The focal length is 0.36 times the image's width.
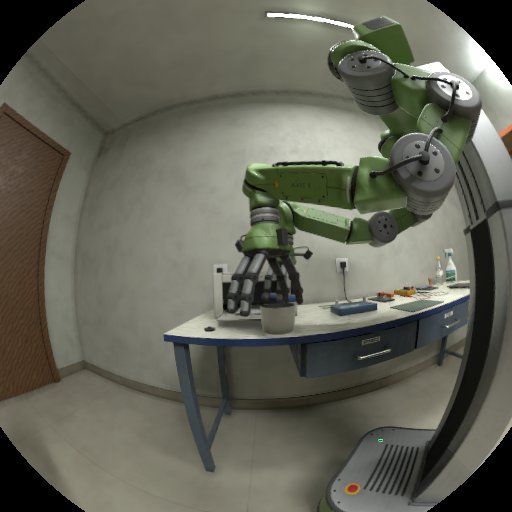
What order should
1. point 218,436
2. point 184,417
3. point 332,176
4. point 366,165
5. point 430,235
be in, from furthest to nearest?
1. point 430,235
2. point 184,417
3. point 218,436
4. point 332,176
5. point 366,165

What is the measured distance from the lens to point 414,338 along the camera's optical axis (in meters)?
0.44

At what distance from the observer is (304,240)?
1.10 metres

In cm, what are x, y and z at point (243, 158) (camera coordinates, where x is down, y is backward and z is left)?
(-69.7, -119.8, 8.9)

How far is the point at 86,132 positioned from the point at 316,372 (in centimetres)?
269.8

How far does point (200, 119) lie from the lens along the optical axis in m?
1.28

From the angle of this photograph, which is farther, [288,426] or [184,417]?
[184,417]

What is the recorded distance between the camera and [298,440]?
24.78 inches

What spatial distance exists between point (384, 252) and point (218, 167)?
1.31 m

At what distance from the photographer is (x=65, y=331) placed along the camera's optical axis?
94.3cm

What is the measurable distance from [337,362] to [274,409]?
893 millimetres

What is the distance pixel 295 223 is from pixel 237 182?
0.78 metres

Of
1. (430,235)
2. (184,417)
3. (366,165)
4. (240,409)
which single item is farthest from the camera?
(430,235)

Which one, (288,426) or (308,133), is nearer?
(288,426)

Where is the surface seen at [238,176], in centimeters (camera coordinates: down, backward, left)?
(-54.1, -118.0, 11.9)

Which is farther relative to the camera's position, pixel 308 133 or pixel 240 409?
pixel 308 133

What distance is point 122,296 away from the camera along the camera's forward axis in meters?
1.12

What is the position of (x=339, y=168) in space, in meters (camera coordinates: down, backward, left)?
(-0.125, -0.227, -0.120)

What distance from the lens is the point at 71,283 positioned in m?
1.12

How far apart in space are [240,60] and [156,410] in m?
2.75

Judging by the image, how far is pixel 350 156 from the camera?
1.17 meters

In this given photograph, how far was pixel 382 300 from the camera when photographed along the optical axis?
0.78 meters

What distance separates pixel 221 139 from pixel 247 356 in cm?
155.9
